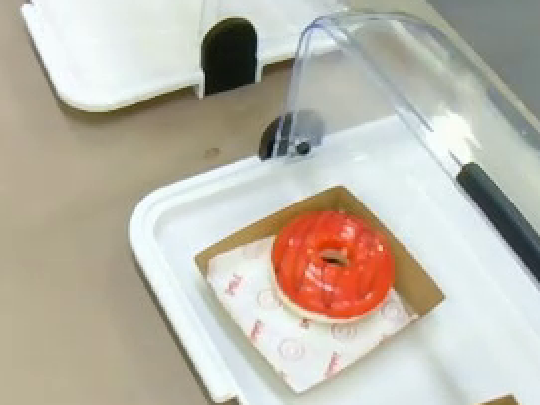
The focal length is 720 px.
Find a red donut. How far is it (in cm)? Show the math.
Location: (333, 262)
Edges: (273, 266), (393, 266)
Size in pixels = 393 - 273 = 120 px
Physical size: about 8.8 cm
Distance = focal length * physical size / size in pixels = 720 * 8.8 / 120 = 52.8 cm
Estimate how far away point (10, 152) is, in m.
0.578
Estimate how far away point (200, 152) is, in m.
0.608
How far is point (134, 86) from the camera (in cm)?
61.0
